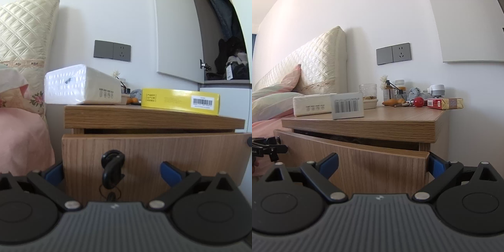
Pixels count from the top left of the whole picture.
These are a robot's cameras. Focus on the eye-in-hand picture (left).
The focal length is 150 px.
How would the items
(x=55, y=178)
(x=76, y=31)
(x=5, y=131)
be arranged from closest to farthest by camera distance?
(x=55, y=178) < (x=5, y=131) < (x=76, y=31)

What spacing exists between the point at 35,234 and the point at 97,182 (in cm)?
9.9

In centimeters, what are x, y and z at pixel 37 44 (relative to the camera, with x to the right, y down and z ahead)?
(-29.9, -28.8, 36.6)

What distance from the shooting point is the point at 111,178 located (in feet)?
0.364

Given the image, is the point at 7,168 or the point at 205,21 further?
the point at 205,21

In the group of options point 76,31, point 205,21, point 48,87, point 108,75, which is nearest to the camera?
point 48,87

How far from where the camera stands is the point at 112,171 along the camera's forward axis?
0.112m

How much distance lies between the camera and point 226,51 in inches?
28.88

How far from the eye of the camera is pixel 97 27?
1.781ft

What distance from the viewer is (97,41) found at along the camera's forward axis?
556 mm

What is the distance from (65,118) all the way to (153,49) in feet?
2.215

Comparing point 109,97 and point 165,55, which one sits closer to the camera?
point 109,97

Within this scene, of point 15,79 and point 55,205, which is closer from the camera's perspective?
point 55,205

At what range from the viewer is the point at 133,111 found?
0.566 feet

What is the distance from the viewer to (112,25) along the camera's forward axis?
0.564 metres

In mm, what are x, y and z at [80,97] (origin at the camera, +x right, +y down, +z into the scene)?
(-61, -40, 187)

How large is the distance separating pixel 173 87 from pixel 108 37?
0.429 metres

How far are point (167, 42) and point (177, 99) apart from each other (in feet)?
1.874

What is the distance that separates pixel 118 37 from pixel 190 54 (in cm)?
44.1

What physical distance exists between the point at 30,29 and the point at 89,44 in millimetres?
271

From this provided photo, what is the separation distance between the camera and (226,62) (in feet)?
2.409

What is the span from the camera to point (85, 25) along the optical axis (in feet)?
1.708

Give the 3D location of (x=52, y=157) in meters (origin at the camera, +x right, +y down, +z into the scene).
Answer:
(-0.191, 0.084, 0.335)
